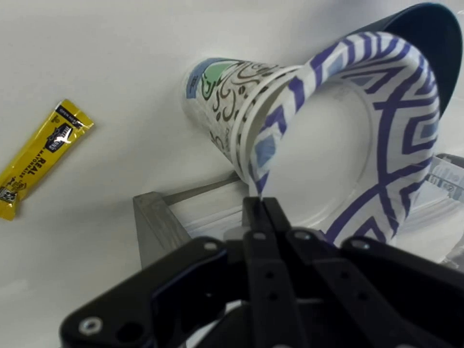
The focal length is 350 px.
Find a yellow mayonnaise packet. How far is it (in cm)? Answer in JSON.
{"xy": [36, 159], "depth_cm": 27.8}
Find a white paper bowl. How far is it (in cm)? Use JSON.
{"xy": [331, 140], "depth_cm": 23.3}
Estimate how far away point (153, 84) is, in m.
0.297
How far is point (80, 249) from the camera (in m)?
0.340
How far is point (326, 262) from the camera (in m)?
0.104
